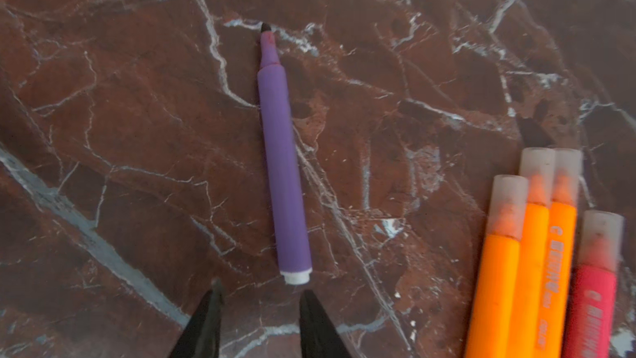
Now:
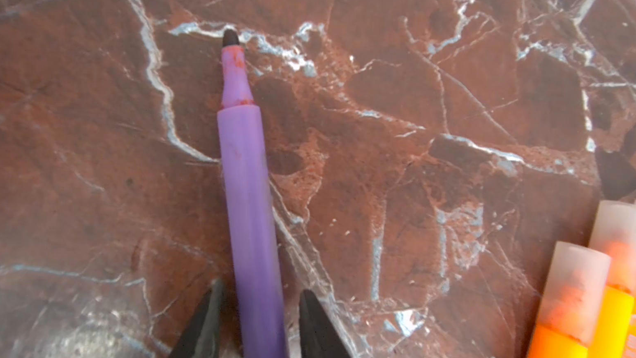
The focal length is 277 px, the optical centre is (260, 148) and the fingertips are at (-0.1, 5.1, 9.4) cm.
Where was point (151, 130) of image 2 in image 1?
[212, 84]
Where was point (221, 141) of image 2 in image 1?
[259, 91]
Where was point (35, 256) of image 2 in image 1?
[135, 161]
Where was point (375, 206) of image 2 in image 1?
[363, 143]
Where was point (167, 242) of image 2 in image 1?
[222, 157]
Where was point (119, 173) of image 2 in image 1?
[192, 111]
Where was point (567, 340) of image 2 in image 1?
[505, 238]
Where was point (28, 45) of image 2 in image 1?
[136, 27]
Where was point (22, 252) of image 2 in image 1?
[127, 157]
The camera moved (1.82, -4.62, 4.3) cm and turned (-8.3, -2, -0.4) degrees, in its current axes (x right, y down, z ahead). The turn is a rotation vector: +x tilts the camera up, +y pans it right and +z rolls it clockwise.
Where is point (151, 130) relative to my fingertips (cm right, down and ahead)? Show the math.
Match in image 1: (212, 84)
Lens distortion: small
Without the rotation = (212, 84) rotated by (8.3, 2, 0.4) degrees = (221, 40)
Disparity in y = 40 - 130 = -90 px
Pixels from centre = 40 - 148 = -108 px
Depth = (focal length * move down - pixels from centre * move ahead) / disparity = (277 * (-4.62) - (-108) * 4.3) / (-90) = (-1279.74 - (-464.4)) / (-90) = -815.34 / (-90) = 9.1 cm
Right of the camera = (x - centre x) * depth / focal length = (151 - 260) * 9.1 / 277 = -3.6 cm
Down from the camera = (y - centre y) * depth / focal length = (130 - 148) * 9.1 / 277 = -0.6 cm
From the fingertips = (right, down, depth) - fingertips = (-3.6, -0.6, 9.1) - (-0.1, 5.1, 9.4) = (-3.5, -5.7, -0.3) cm
Between the fingers? no
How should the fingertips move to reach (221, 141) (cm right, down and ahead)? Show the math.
Match in image 1: (259, 91)
Lens distortion: small
Without the rotation = (259, 91) rotated by (8.3, 2, 0.4) degrees = (269, 48)
Disparity in y = 48 - 141 = -93 px
Pixels from centre = 48 - 148 = -100 px
Depth = (focal length * move down - pixels from centre * move ahead) / disparity = (277 * (-4.62) - (-100) * 4.3) / (-93) = (-1279.74 - (-430)) / (-93) = -849.74 / (-93) = 9.1 cm
Right of the camera = (x - centre x) * depth / focal length = (221 - 260) * 9.1 / 277 = -1.3 cm
Down from the camera = (y - centre y) * depth / focal length = (141 - 148) * 9.1 / 277 = -0.2 cm
From the fingertips = (right, down, depth) - fingertips = (-1.3, -0.2, 9.1) - (-0.1, 5.1, 9.4) = (-1.2, -5.3, -0.3) cm
Between the fingers? no
